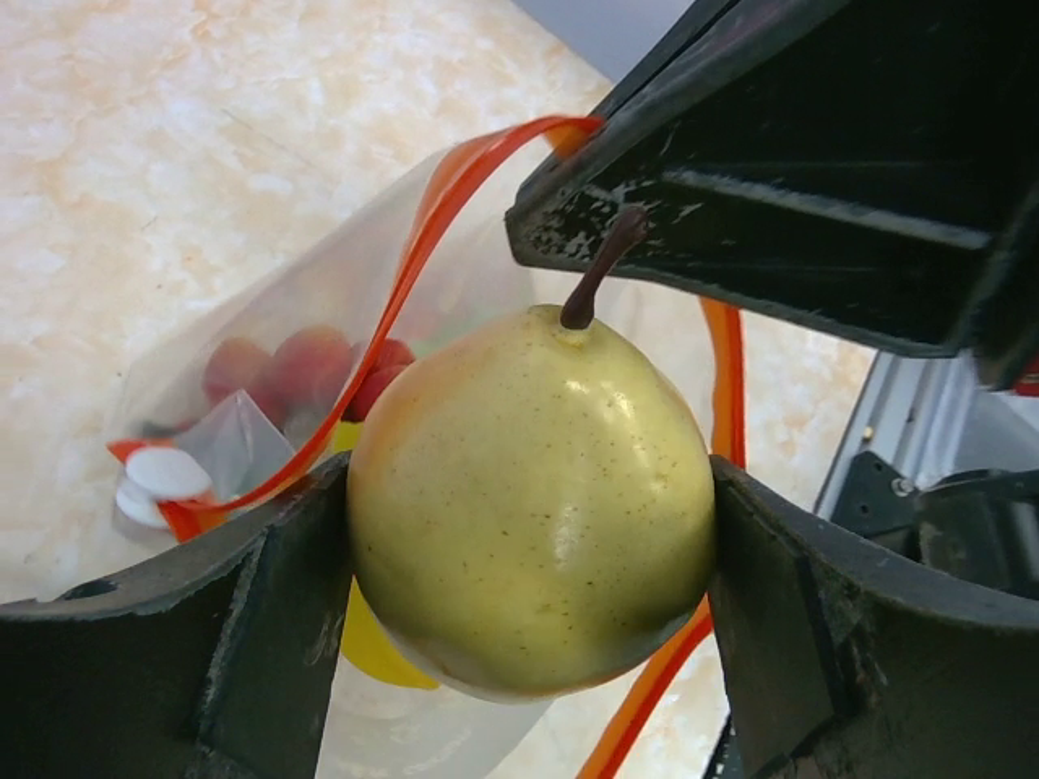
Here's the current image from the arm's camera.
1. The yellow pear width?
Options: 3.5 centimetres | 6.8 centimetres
6.8 centimetres
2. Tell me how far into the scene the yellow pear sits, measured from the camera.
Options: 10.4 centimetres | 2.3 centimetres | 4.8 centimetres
10.4 centimetres
